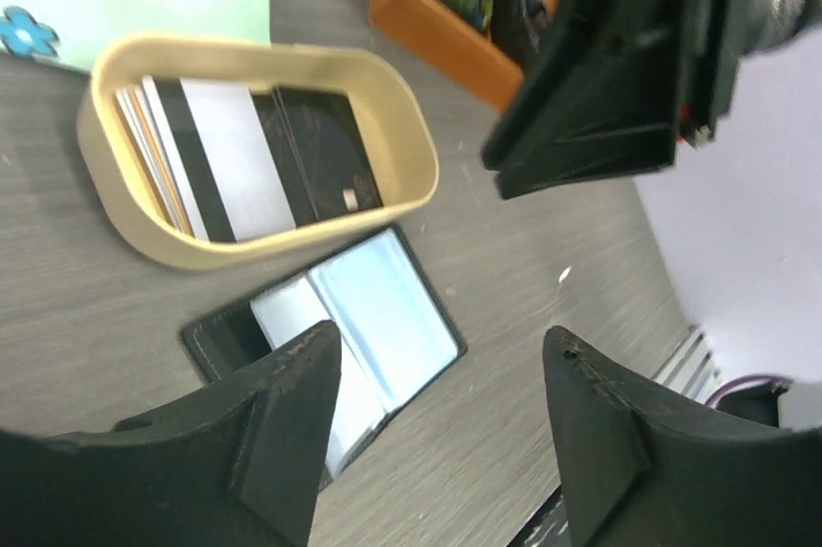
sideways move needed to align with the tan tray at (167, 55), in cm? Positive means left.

+12.5

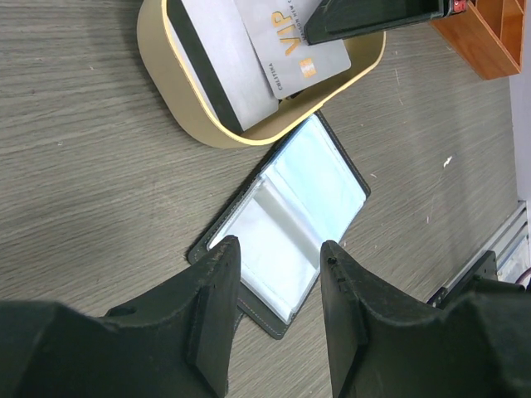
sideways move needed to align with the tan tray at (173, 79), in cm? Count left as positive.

+5.3

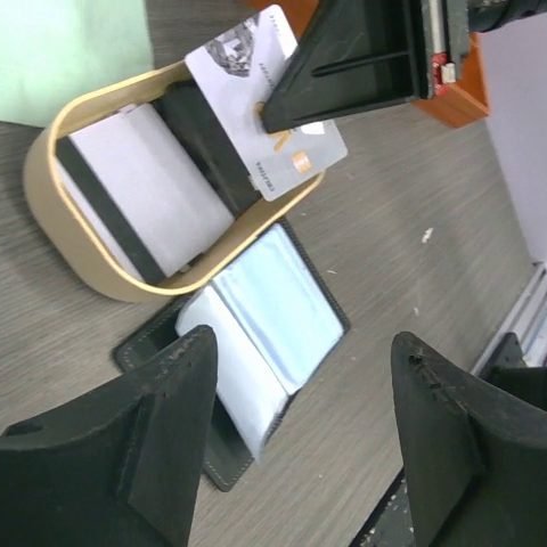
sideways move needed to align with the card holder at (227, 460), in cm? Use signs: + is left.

+4.4

